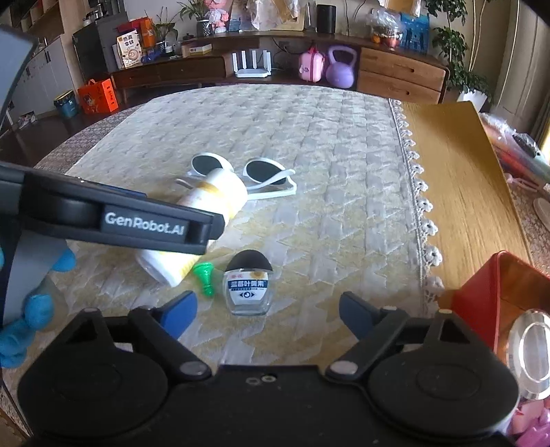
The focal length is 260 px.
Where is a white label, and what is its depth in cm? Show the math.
Location: (247, 287)
Edge pixels: (228, 288), (267, 287)
Apparent size = √((267 - 228)² + (288 - 287)²) = 39 px
Physical size ≈ 2.8 cm
Depth = focal length · physical size / apparent size = 260 · 2.8 / 39 = 18.7 cm
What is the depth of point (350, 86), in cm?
127.4
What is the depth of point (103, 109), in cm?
174.9
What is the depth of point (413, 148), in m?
0.323
